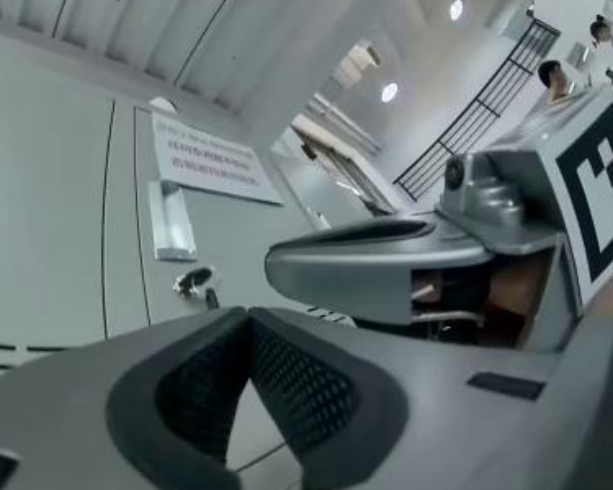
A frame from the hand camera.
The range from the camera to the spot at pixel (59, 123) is 15.1 cm.
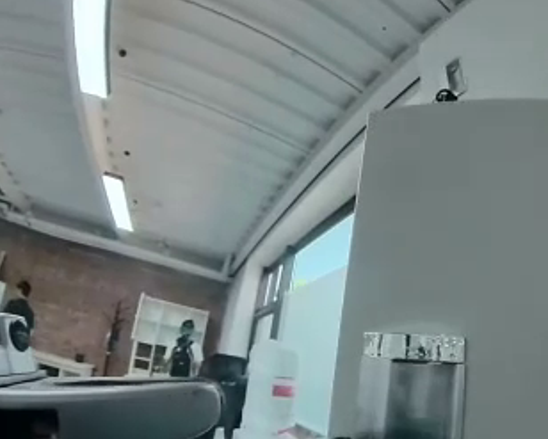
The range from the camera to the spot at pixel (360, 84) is 167.7 cm.
